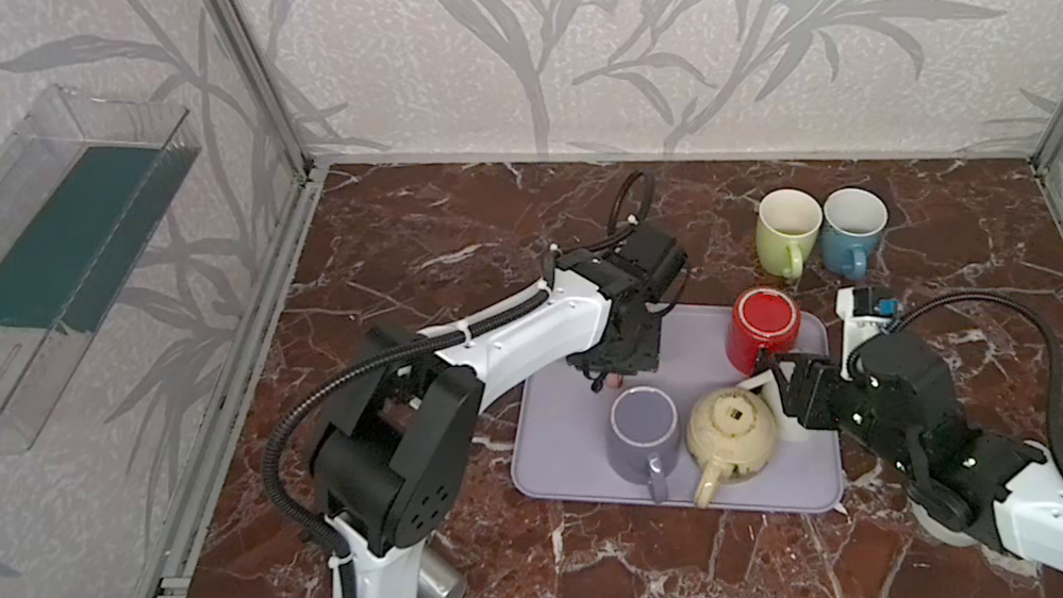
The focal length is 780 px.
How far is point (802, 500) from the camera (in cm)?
88.9
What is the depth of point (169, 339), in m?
0.955
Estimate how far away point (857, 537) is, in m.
0.870
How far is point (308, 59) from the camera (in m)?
1.136
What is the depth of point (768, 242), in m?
1.027
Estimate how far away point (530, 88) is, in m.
1.183
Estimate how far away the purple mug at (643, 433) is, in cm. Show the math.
Edge pixels: (643, 384), (643, 482)
True span ≈ 10.5 cm
Span in the image = 482 − 384 = 98 px
Depth = focal length × true span / span in the image = 780 × 10.5 / 98 = 83.6 cm
